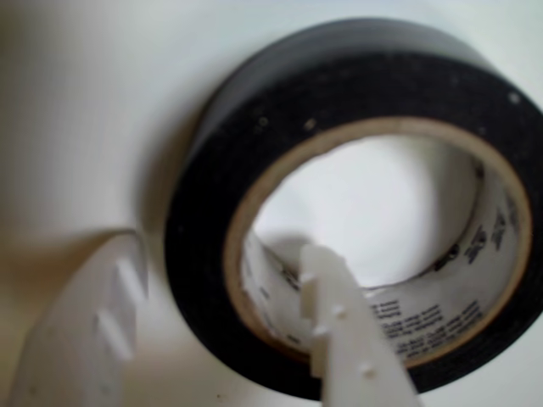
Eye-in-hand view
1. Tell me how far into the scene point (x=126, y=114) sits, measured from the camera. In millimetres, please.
~86 millimetres
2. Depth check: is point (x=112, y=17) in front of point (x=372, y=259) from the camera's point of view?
yes
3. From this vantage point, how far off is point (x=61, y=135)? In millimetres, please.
~87 millimetres
